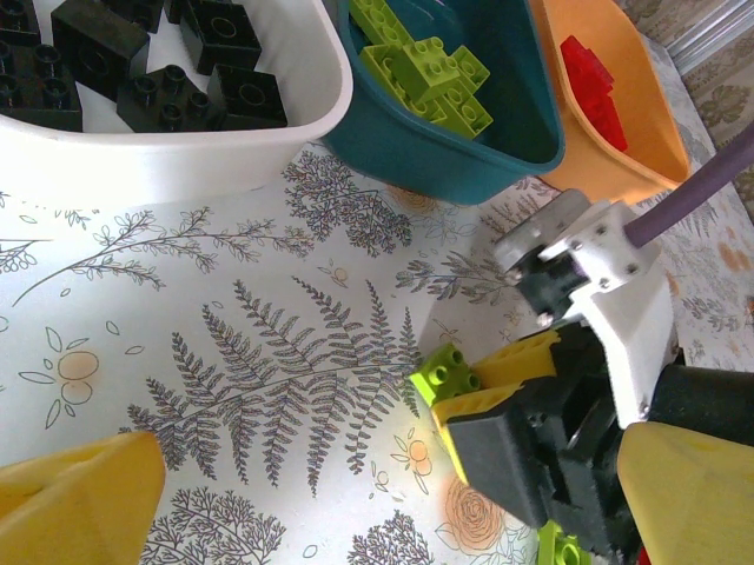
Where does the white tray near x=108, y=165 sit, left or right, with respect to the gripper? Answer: left
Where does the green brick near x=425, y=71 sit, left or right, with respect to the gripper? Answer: right
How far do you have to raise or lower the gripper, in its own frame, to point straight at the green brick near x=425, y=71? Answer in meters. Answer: 0.066 meters up
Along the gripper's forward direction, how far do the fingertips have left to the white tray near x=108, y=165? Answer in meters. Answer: 0.085 meters
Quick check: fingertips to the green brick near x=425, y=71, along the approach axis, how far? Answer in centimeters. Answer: 24.9 centimeters
